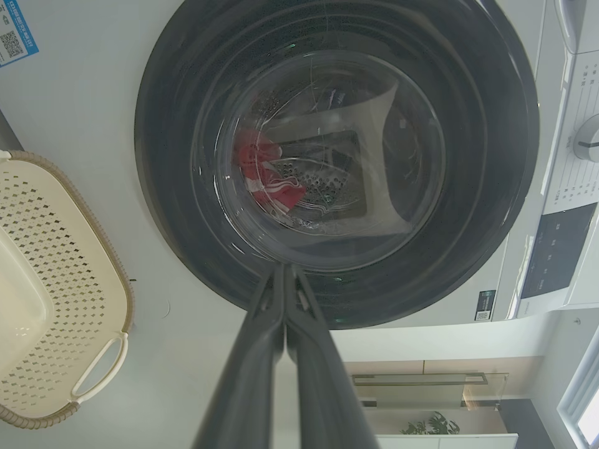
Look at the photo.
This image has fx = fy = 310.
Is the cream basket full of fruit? No, no fruit can be seen in the basket.
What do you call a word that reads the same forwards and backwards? It is called a palindrome.
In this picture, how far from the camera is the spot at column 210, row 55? 12.9 inches
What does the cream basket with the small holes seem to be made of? It seems to be made of plastic.
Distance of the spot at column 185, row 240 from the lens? 16.2 inches
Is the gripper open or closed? It looks closed.
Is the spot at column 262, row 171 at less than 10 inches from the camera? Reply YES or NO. NO
